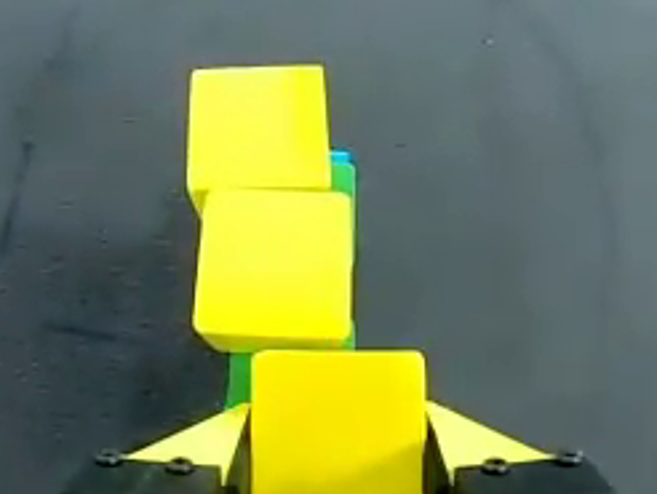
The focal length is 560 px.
The end yellow cube at [260, 118] — how wide is it in reality?
A. 3.1 cm
B. 4.3 cm
=> A
Give me the range from the camera to the end yellow cube at [260, 118].
A. 5.8 cm
B. 12.3 cm
=> B
